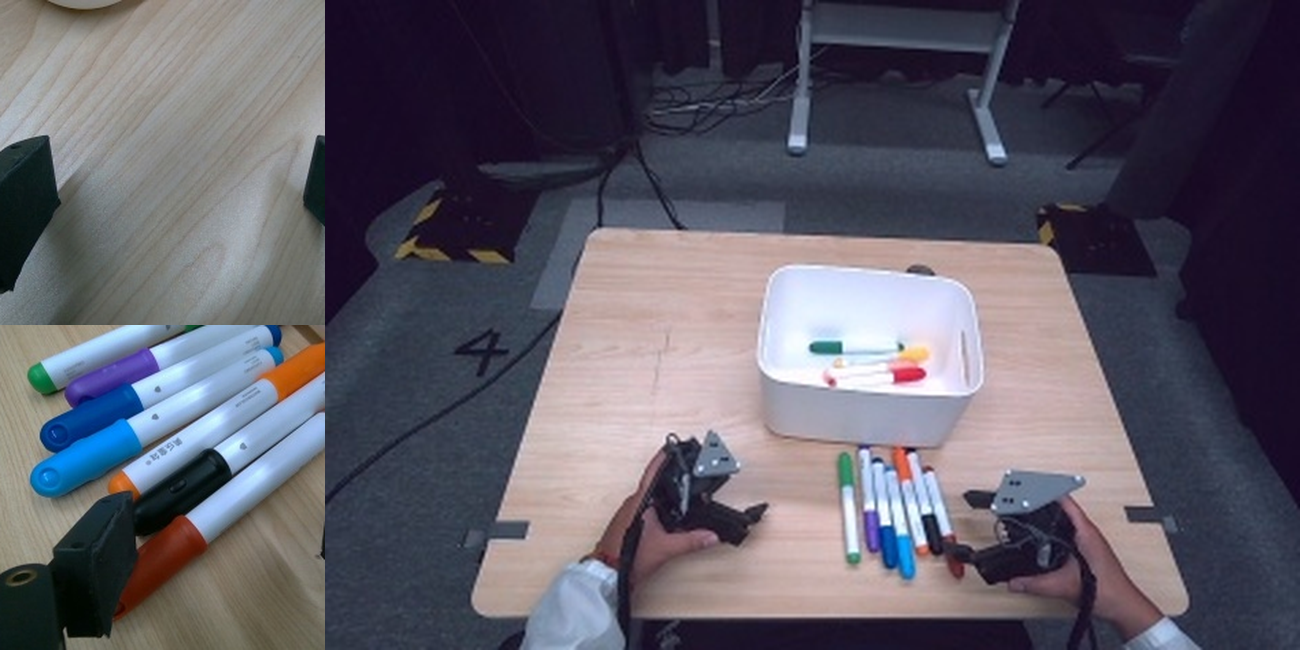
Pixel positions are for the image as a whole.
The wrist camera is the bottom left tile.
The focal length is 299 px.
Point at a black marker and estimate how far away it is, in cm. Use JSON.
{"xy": [188, 489], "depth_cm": 11.9}
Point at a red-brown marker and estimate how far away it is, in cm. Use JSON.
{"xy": [236, 514], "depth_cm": 11.8}
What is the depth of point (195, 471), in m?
0.121
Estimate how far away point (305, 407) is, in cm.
13.7
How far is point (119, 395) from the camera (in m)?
0.138
